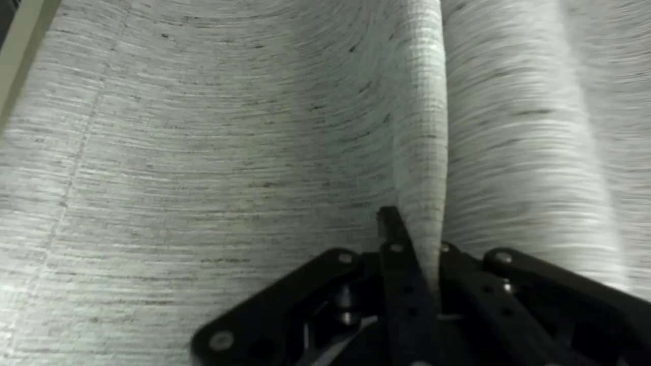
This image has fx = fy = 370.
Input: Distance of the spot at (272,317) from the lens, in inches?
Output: 3.7 in.
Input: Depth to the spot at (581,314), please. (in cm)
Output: 10.0 cm.
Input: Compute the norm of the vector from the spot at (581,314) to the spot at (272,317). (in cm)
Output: 8.2 cm.
